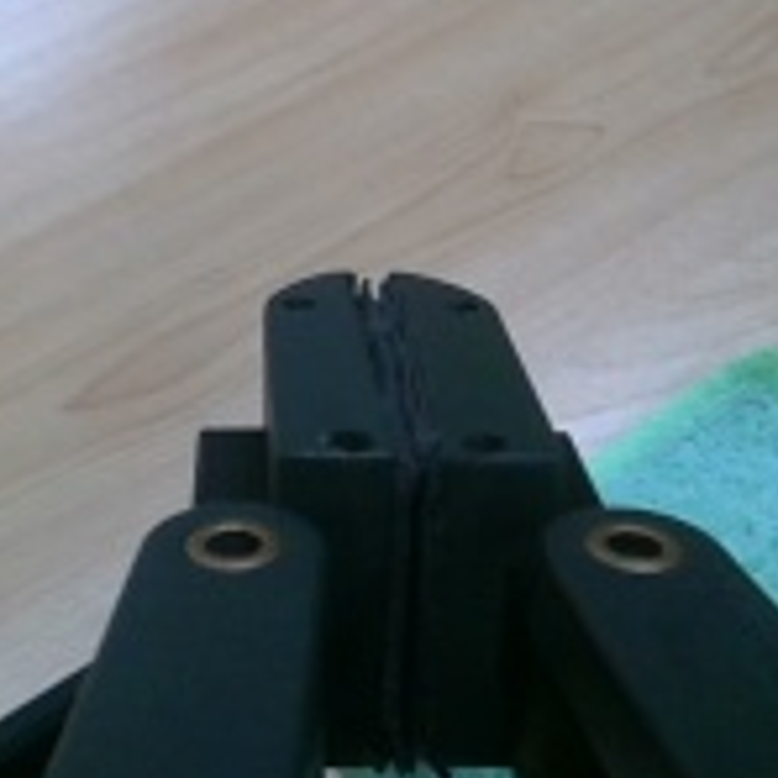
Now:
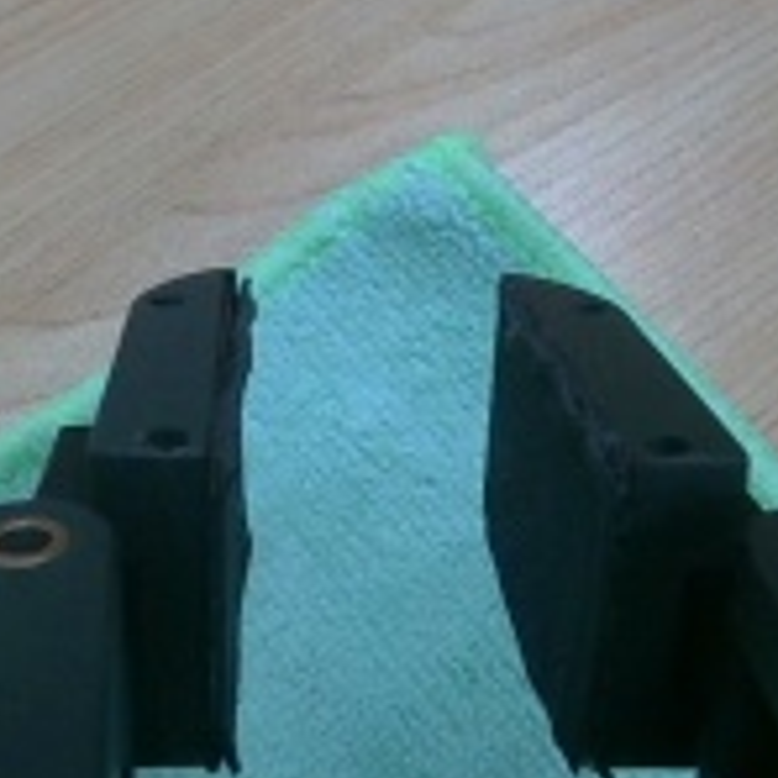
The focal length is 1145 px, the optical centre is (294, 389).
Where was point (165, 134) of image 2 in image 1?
[559, 314]
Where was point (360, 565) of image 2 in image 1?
hidden
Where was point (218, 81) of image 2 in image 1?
[591, 282]
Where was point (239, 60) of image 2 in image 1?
[603, 269]
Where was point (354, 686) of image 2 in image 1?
hidden
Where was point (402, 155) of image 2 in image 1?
[714, 338]
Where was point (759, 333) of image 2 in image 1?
out of view
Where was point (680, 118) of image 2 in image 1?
out of view
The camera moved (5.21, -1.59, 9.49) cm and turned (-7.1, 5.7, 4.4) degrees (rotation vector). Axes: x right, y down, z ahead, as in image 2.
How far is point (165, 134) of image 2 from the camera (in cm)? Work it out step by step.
In image 1: (559, 314)
Lens distortion: small
Without the rotation = (559, 314) rotated by (7.1, -5.7, -4.4) degrees = (433, 156)
Disparity in x = 433 − 165 = 268 px
Pixels from centre = 433 − 294 = 139 px
Depth = (focal length × move right − pixels from centre × move ahead) ÷ disparity = (1145 × 5.21 − 139 × 9.49) ÷ 268 = (5965.45 − 1319.11) ÷ 268 = 4646.34 ÷ 268 = 17.3 cm
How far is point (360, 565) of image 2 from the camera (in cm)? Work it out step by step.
In image 1: hidden, so can't triangulate
Estimated depth ≈ 14.8 cm
